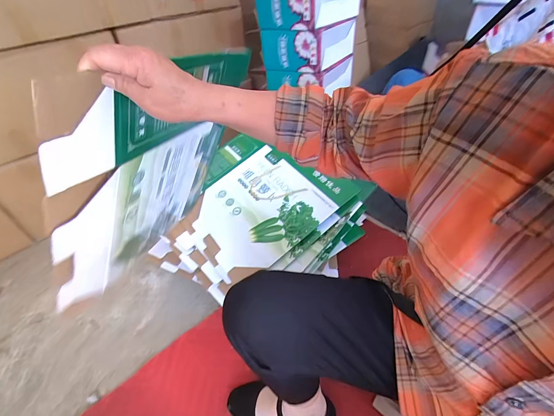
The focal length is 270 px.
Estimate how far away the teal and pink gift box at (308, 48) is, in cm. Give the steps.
Edges: (262, 54), (354, 42)
Real span: about 37.0 cm
Apparent span = sqrt((354 - 262)^2 + (54 - 42)^2) = 93 px
Distance = focal length * real span / apparent span = 270 * 37.0 / 93 = 107.4 cm
